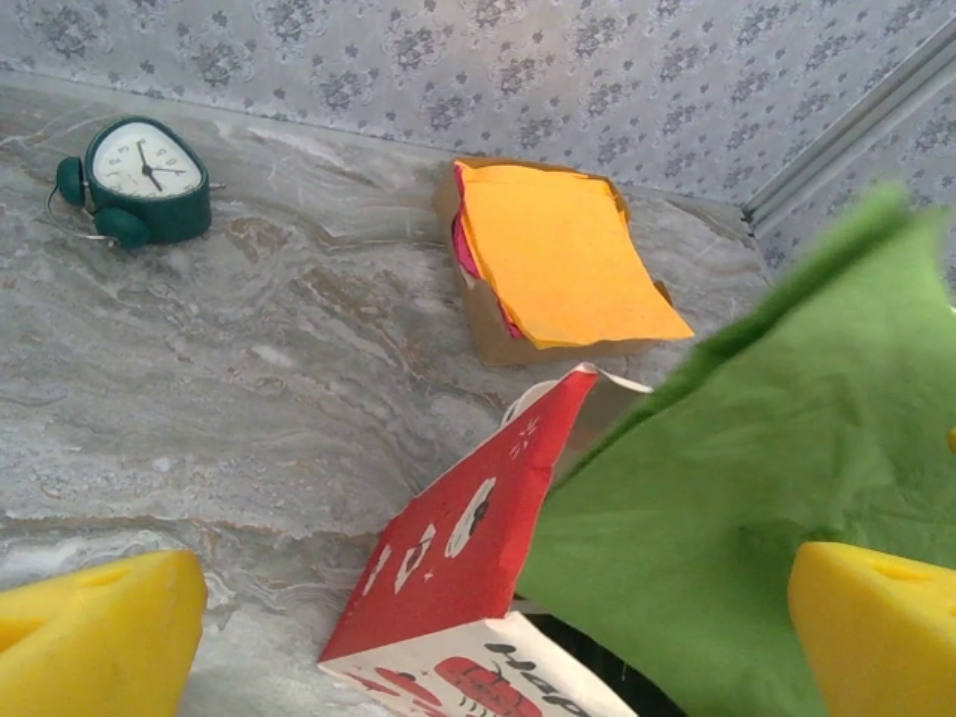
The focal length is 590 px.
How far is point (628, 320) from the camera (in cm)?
56.7
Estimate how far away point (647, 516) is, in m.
0.250
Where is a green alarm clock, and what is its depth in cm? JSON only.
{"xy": [138, 179], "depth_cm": 43.8}
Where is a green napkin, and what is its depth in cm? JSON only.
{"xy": [747, 508], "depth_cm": 25.0}
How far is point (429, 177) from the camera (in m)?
0.640
